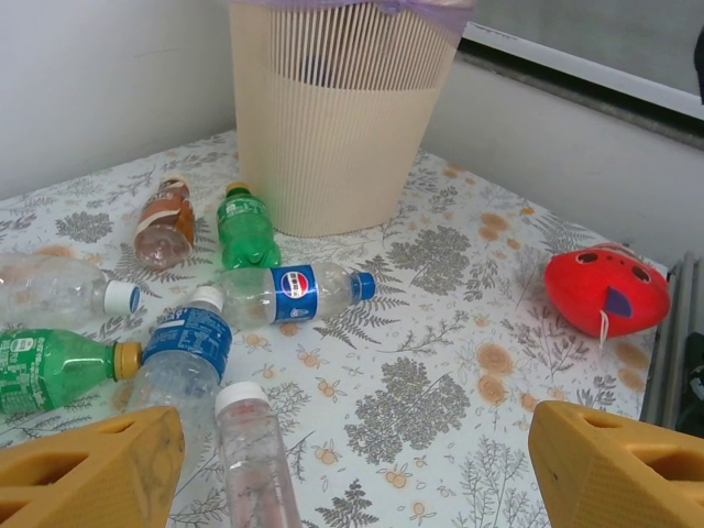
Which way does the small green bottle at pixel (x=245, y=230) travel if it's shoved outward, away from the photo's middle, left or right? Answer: left
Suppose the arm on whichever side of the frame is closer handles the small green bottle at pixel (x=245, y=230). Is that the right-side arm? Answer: no
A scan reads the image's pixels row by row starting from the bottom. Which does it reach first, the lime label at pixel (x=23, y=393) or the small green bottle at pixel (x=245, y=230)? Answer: the lime label
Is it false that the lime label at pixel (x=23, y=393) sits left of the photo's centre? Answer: no
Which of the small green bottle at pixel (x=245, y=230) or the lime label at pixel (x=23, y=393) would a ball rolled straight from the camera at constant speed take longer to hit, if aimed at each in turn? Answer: the small green bottle
